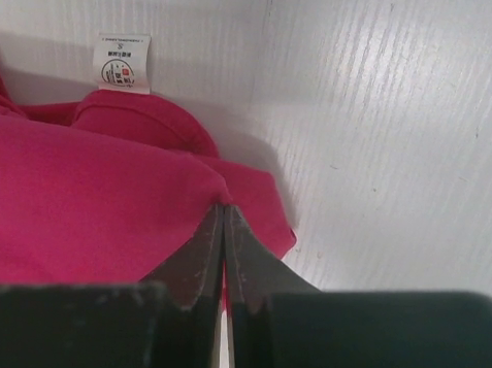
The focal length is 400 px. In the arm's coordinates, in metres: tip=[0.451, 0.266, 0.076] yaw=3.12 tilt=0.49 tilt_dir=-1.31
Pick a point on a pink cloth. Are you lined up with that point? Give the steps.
Pink cloth: at (87, 191)
Going straight down, the gripper lands at: (235, 177)
Offset right in the picture: about -0.055 m
Offset up in the picture: about 0.003 m
Picture right, in the arm's axes = (cos(yaw), sin(yaw)) = (cos(3.12), sin(3.12)) = (-1.000, 0.022)
Picture up, in the arm's axes = (-sin(yaw), cos(yaw)) = (-0.022, -1.000)
Move = offset right * picture right + offset up * picture up = -0.055 * (-1.000, 0.022) + 0.003 * (-0.022, -1.000) = (0.055, -0.004) m
New position = tip + move = (0.451, 0.266) + (0.055, -0.004) = (0.506, 0.262) m
Length of the move = sqrt(0.055^2 + (-0.004)^2) = 0.055 m
Lined up (within 0.02 m)? 0.055 >= 0.02, so no
